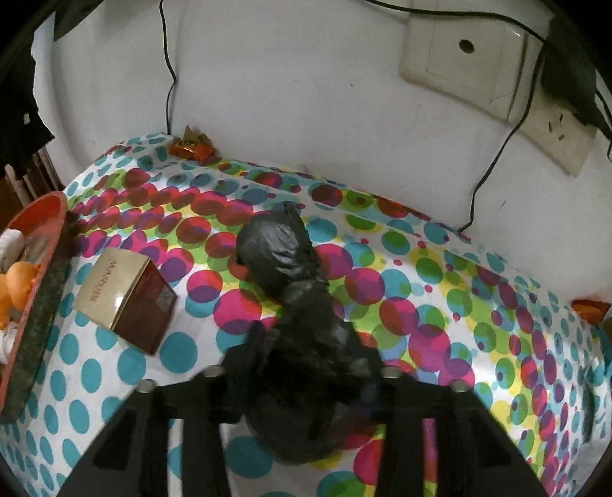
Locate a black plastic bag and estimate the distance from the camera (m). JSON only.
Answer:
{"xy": [283, 260], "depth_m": 0.118}

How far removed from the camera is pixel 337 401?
75 mm

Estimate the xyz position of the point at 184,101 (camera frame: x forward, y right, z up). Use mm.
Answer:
(215, -147, 203)

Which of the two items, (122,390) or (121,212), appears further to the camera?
(121,212)

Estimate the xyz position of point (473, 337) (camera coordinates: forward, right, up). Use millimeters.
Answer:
(125, 119, -51)

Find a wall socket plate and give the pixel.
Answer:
(463,61)

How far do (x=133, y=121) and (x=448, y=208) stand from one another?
48.4 cm

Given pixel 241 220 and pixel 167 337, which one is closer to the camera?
pixel 167 337

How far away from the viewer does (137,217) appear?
0.606 feet

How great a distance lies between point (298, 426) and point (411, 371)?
7.6 centimetres

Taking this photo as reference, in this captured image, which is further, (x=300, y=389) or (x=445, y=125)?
(x=445, y=125)

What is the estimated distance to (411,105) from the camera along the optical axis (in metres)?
0.13

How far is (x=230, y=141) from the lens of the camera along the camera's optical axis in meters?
0.24

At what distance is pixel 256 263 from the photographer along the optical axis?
122 mm

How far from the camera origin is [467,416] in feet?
0.16

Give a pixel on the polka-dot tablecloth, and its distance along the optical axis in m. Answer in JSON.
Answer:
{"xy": [459, 306], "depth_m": 0.140}

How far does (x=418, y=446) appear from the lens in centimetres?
4.1

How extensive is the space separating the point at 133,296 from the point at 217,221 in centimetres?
10.2

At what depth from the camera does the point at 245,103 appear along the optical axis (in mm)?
192

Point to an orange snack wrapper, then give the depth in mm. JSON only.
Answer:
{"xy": [191, 149], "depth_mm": 241}

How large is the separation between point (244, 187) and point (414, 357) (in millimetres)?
199
